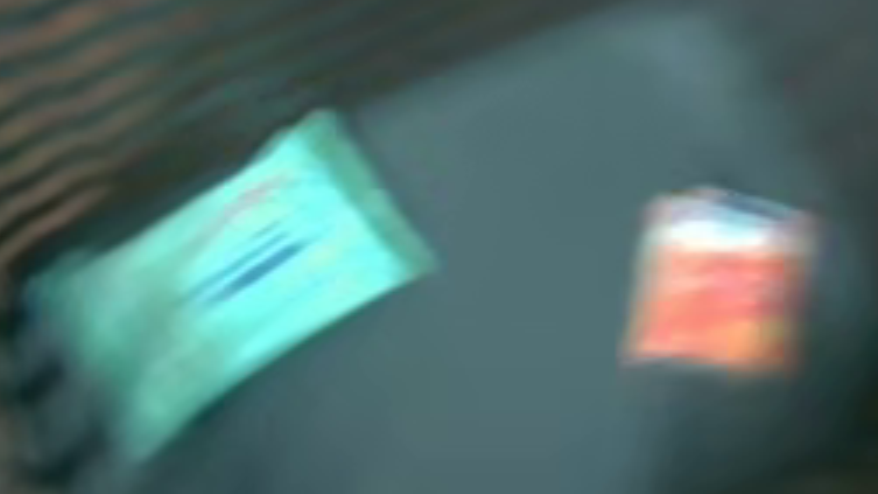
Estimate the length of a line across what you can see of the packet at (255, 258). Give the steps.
True size ≈ 14.8 cm
Endpoints: (84, 372), (376, 179)
Size in pixels = √((376 - 84)² + (372 - 179)²) = 350 px
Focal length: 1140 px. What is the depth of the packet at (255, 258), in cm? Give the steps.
Depth = focal length · true size / size in pixels = 1140 · 14.8 / 350 = 48.2 cm
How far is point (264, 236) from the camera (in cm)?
47.9
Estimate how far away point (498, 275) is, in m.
0.501
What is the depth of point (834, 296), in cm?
50.9
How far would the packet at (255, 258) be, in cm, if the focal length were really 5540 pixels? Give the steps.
Depth = focal length · true size / size in pixels = 5540 · 14.8 / 350 = 234.3 cm
